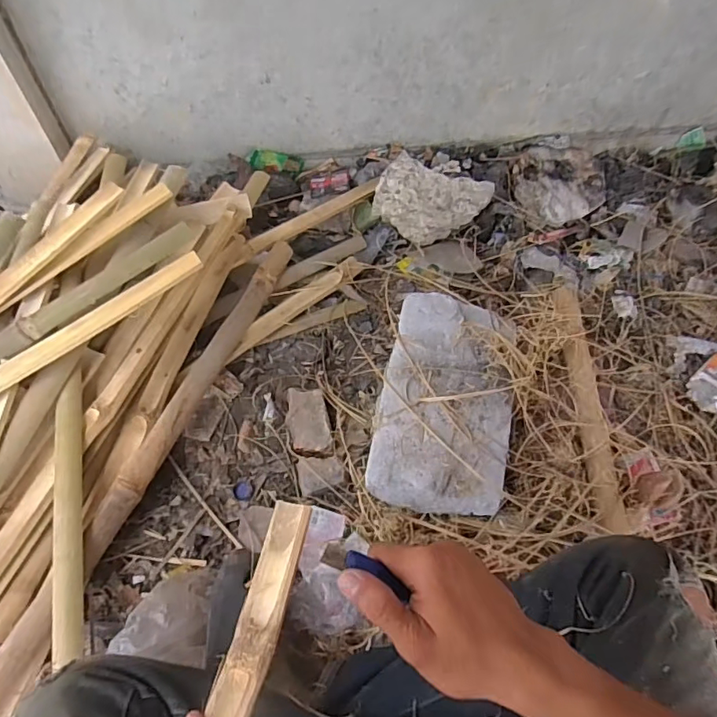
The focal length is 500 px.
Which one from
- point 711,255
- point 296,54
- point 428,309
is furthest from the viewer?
point 711,255

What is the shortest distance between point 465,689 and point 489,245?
0.891 meters

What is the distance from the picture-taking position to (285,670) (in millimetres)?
628

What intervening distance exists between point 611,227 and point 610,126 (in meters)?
0.255

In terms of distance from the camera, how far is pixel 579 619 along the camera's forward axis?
516mm

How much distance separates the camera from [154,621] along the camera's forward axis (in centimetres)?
62.6

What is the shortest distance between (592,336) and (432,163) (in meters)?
0.531

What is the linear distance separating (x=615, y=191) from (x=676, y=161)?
17.9 centimetres

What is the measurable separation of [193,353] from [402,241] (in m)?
0.489

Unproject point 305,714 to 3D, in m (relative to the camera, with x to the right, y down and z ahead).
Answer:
(-0.055, 0.368, 0.521)

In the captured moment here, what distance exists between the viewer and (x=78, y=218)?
76.4 centimetres

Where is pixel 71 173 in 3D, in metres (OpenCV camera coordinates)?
(-0.527, -0.341, 0.926)

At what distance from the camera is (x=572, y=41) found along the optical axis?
38.68 inches

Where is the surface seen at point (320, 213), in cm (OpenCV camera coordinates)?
(-7.7, -29.4, 101.9)

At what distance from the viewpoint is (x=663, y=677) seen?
0.450 meters

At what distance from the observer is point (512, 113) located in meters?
1.096

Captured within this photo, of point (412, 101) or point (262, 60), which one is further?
point (412, 101)

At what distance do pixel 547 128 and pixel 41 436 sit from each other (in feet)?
3.759

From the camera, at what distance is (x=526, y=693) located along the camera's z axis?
31.2 centimetres

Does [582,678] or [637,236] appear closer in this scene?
[582,678]

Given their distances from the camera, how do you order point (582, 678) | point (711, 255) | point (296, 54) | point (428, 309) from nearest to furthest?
1. point (582, 678)
2. point (428, 309)
3. point (296, 54)
4. point (711, 255)

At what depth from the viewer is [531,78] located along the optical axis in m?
1.040

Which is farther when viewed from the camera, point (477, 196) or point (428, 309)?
point (477, 196)
